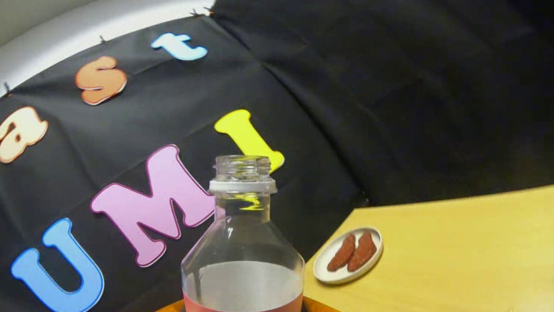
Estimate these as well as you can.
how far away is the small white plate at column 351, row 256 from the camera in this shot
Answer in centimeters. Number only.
59.5
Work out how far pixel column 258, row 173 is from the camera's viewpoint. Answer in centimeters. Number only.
11.0
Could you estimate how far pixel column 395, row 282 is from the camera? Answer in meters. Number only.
0.420
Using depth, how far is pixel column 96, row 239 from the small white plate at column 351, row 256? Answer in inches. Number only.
28.8
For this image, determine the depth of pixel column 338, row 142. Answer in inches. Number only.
44.1
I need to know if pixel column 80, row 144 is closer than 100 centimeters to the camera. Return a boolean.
true
